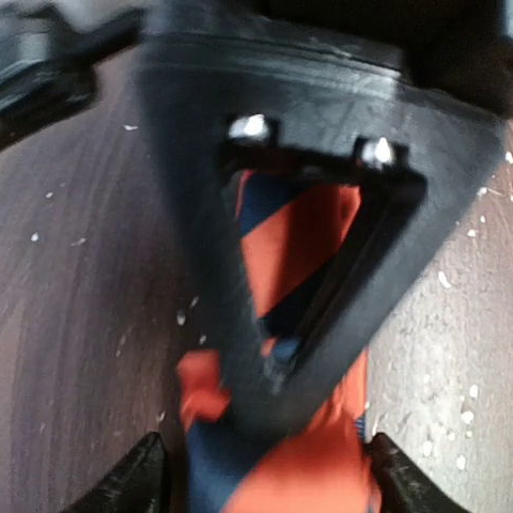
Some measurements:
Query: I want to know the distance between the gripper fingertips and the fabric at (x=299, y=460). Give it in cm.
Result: 2.3 cm
